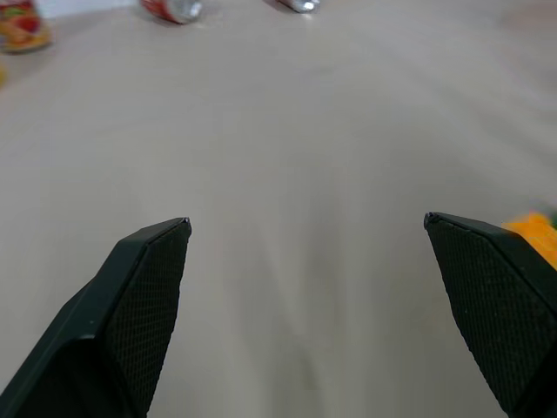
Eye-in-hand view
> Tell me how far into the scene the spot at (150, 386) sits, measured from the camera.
2.7 inches
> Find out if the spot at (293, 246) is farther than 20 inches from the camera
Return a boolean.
false
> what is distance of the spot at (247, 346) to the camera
6.7 inches
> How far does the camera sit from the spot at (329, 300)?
7.4 inches
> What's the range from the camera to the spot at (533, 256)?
2.7 inches
